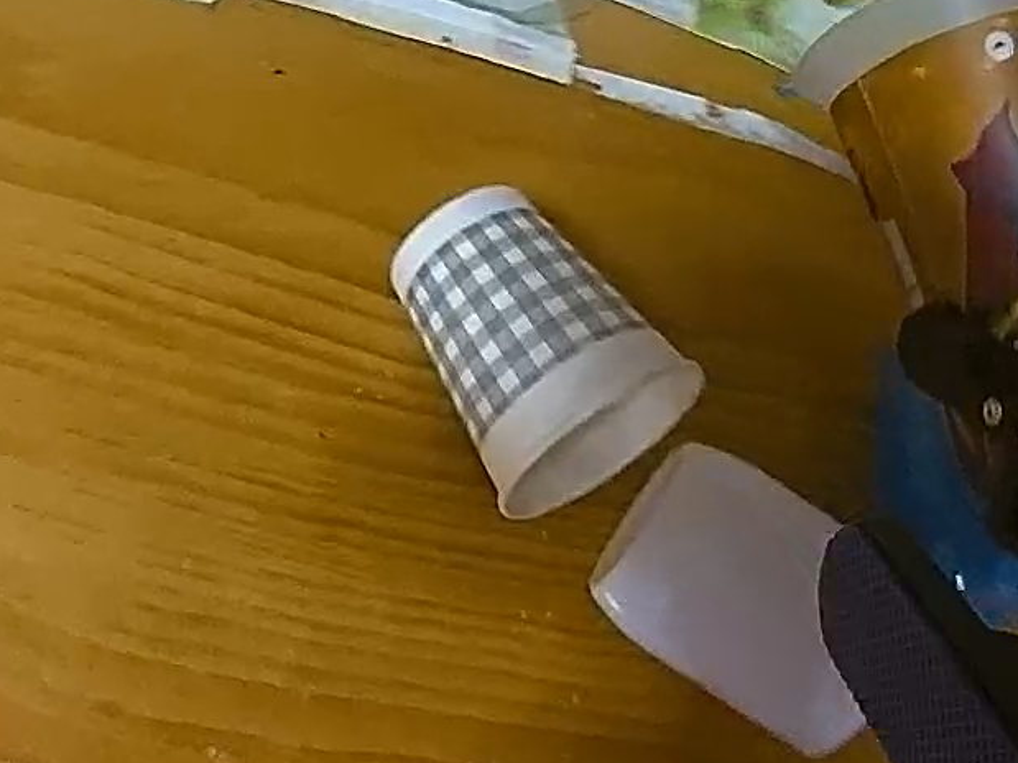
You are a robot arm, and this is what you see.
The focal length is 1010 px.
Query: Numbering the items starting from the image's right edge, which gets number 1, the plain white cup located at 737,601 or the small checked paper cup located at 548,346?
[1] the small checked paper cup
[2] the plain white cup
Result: [2]
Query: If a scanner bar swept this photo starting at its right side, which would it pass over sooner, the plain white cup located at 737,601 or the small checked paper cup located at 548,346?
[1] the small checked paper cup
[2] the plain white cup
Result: [2]
